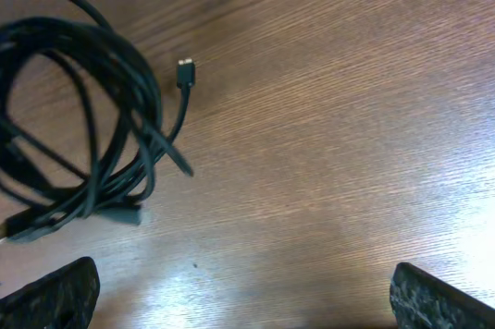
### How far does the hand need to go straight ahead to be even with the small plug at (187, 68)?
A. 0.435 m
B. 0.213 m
B

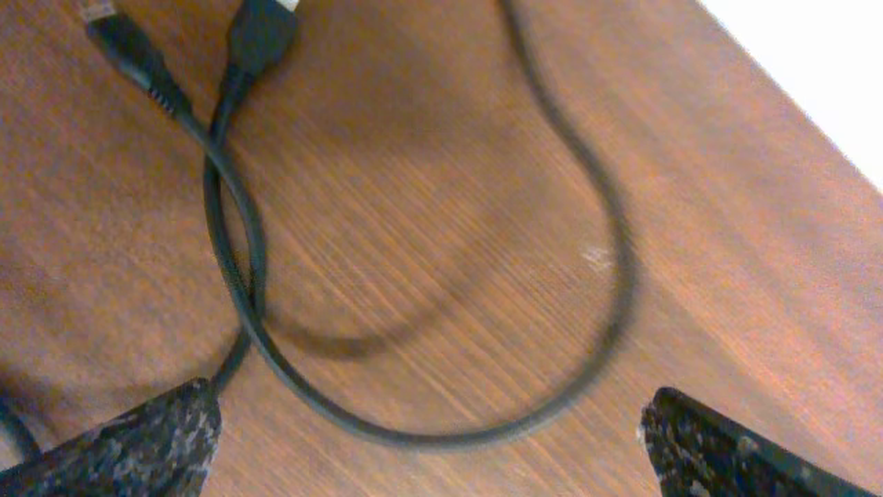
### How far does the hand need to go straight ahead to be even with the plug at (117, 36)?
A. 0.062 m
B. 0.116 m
B

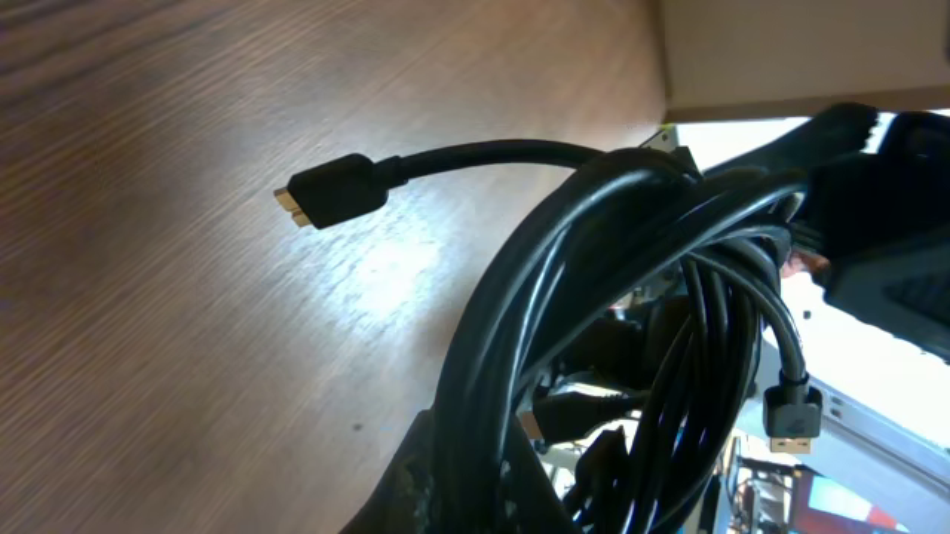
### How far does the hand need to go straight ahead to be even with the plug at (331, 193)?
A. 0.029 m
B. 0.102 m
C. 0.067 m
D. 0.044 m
C

